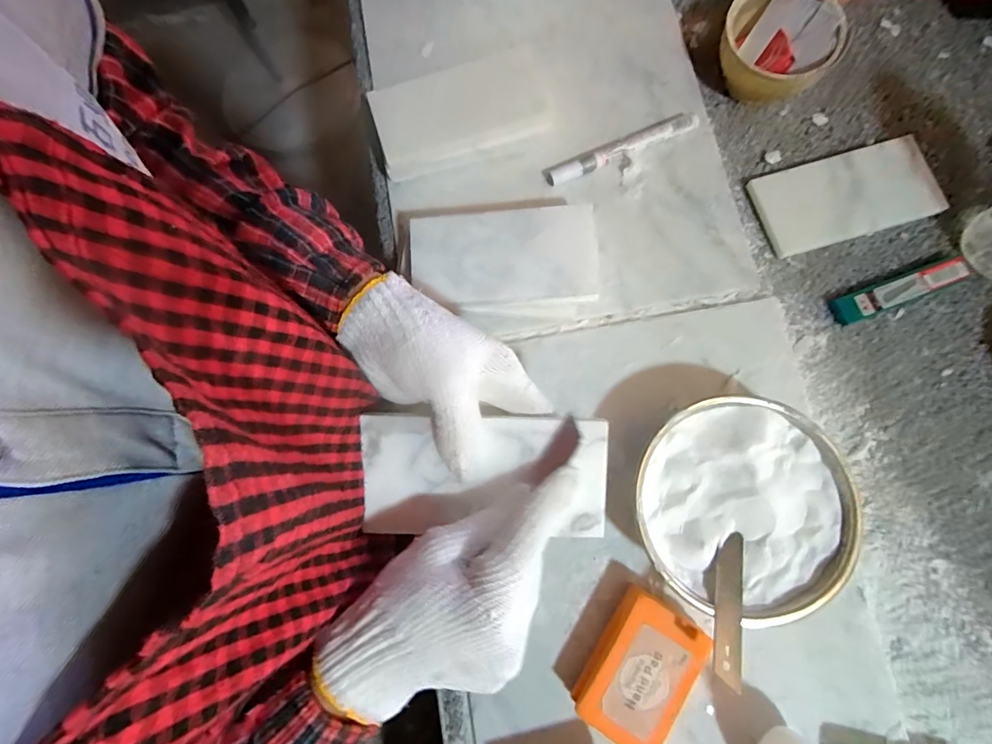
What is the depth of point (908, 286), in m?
0.39
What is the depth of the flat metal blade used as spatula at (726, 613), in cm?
31.0
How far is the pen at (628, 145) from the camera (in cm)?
42.1
